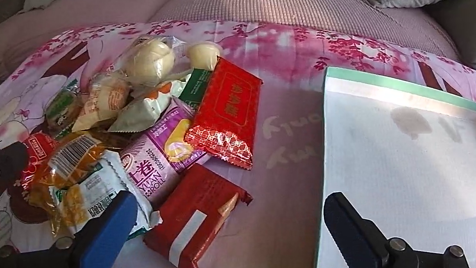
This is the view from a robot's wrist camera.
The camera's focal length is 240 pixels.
Q: Which side edge, left or right, would the purple roll packet at pixel x=161, y=157 leave the frame through if it took the shortest horizontal path out?
A: Left.
Q: If the photo is rotated 90 degrees clockwise, which ends up farther left: the purple roll packet at pixel x=161, y=157 or the bright red flat packet at pixel x=228, y=110?
A: The purple roll packet.
Q: If this photo were rotated a quarter turn anticlockwise, which part would the purple roll packet at pixel x=161, y=157 end up in, top or bottom?
A: Bottom.
